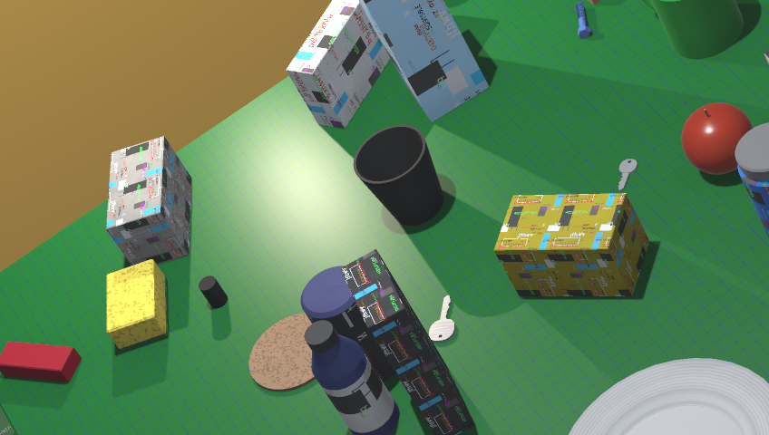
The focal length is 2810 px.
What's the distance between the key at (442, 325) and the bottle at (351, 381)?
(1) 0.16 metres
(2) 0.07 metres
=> (1) 0.16 metres
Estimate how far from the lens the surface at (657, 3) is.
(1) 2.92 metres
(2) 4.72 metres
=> (1) 2.92 metres
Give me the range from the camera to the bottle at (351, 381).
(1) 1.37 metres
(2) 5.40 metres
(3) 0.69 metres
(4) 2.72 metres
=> (4) 2.72 metres
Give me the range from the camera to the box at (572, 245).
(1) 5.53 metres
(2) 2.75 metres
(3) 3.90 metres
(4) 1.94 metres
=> (2) 2.75 metres
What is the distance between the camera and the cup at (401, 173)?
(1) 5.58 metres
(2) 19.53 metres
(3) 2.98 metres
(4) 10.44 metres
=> (3) 2.98 metres
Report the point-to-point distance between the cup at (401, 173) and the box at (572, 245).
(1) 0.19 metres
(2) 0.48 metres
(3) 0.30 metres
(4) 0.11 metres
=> (3) 0.30 metres
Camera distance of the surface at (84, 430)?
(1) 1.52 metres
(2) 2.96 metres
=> (2) 2.96 metres
